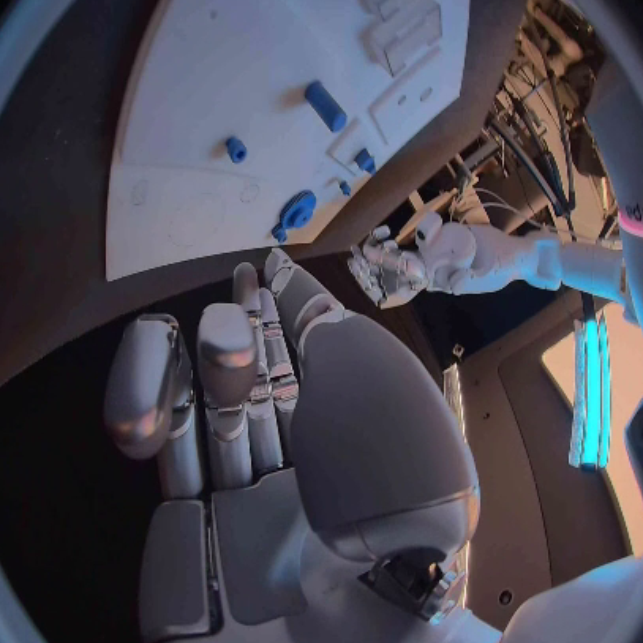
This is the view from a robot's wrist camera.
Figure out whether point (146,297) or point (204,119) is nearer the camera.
It's point (204,119).

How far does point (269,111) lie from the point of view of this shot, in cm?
Roughly 14.2 cm.

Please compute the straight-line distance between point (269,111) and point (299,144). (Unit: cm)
My estimate is 6.1 cm.

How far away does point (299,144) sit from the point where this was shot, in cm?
Its depth is about 19.9 cm.

